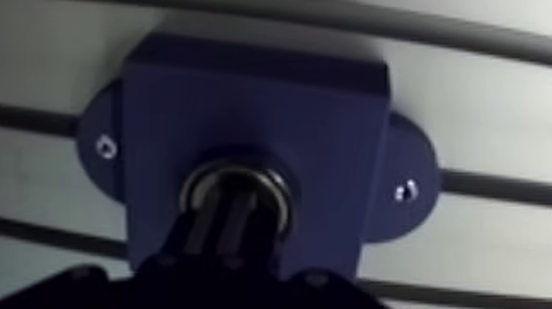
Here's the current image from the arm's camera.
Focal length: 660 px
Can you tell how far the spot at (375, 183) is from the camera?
187 mm
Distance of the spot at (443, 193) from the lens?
214 mm
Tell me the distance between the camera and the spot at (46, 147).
225 mm
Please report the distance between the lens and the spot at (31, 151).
226 mm
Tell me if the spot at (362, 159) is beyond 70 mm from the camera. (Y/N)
Y
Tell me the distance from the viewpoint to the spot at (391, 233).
209 mm
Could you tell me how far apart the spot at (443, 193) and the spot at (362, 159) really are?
46 mm
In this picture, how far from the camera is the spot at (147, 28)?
199 mm
